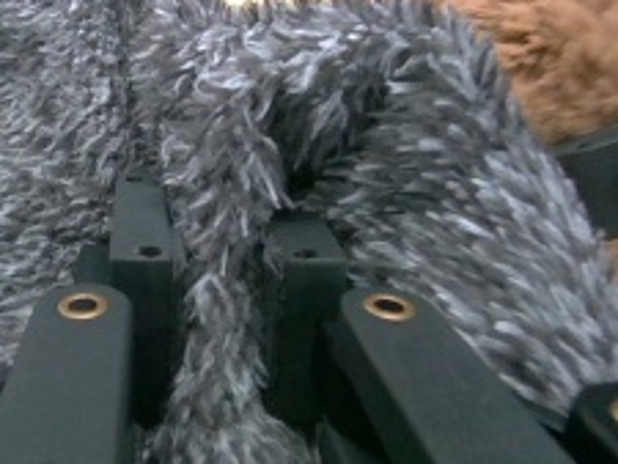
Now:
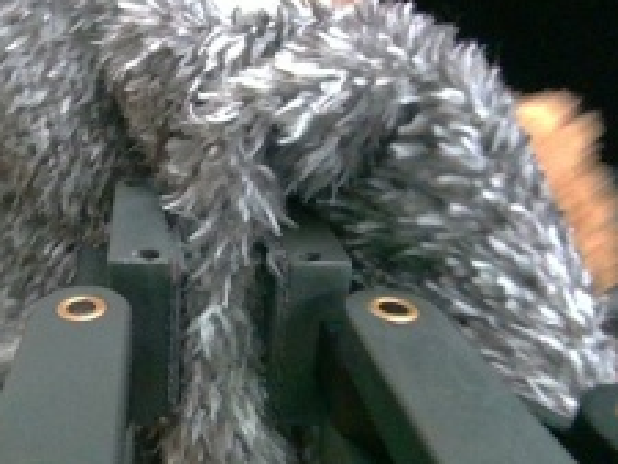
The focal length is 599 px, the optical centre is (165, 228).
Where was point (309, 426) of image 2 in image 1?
on the gripper
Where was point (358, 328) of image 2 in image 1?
on the gripper
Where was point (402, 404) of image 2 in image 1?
on the gripper
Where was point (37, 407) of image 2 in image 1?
on the gripper
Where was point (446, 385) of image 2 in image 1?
on the gripper
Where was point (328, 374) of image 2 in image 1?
on the gripper
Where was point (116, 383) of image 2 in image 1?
on the gripper
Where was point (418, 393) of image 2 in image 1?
on the gripper
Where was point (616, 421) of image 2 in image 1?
on the gripper
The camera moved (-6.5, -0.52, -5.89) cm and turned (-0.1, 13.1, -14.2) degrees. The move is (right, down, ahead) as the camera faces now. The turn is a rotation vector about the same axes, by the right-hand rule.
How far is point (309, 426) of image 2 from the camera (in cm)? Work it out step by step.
In image 1: it moves with the camera, so can't triangulate
Depth ~ 8.5 cm
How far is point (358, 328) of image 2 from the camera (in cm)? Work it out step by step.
In image 1: it moves with the camera, so can't triangulate
Depth ~ 7.0 cm
